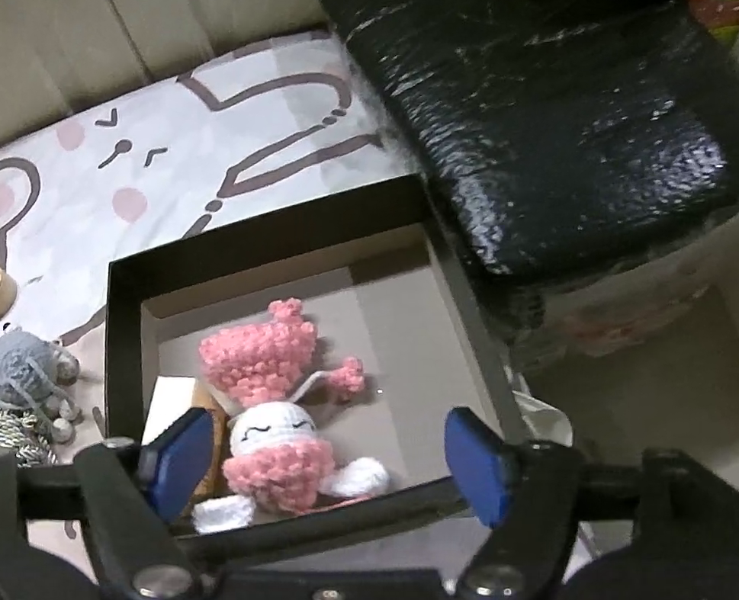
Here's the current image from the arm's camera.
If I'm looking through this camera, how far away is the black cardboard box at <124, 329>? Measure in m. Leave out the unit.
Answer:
0.314
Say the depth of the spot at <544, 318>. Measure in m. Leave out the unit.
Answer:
0.327
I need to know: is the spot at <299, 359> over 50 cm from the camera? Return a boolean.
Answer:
false
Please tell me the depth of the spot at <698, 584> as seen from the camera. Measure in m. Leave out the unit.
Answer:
0.051
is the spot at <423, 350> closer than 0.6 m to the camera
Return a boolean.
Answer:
true
